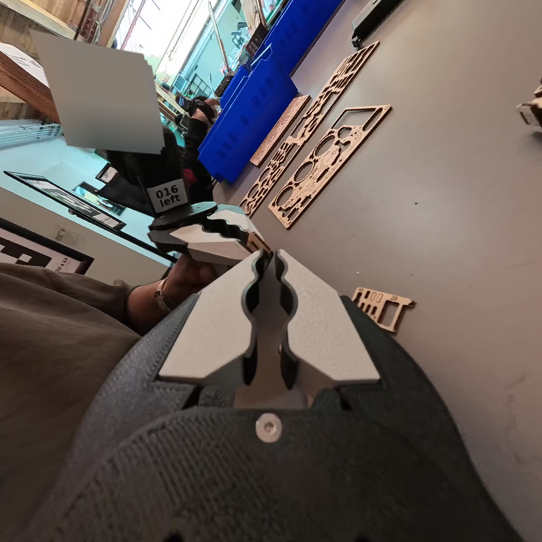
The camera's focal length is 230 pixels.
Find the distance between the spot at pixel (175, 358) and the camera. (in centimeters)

6.9

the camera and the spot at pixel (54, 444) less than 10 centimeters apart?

No

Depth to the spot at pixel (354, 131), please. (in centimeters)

26.4

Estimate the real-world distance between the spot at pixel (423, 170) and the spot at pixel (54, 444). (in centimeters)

34.2

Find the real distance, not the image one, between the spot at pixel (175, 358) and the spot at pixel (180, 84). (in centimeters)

666.6

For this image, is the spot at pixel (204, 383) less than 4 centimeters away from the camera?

No

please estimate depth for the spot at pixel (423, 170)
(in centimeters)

17.1

